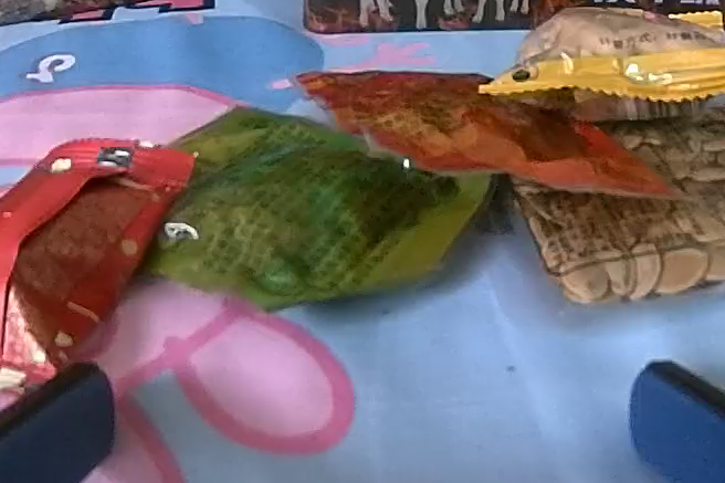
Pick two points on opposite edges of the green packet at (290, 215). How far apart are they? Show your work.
Real span ≈ 5.9 cm
Opposite edges: (189, 185), (439, 261)
Apparent span = √((439 − 189)² + (261 − 185)²) = 261 px
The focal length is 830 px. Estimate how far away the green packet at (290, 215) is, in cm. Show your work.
Distance from the camera = focal length × real span ÷ apparent span = 830 × 5.9 ÷ 261 = 18.8 cm
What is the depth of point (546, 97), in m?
0.192
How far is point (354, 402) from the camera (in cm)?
14.8
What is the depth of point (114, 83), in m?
0.253
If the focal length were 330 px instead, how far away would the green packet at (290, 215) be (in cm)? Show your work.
Distance from the camera = focal length × real span ÷ apparent span = 330 × 5.9 ÷ 261 = 7.5 cm
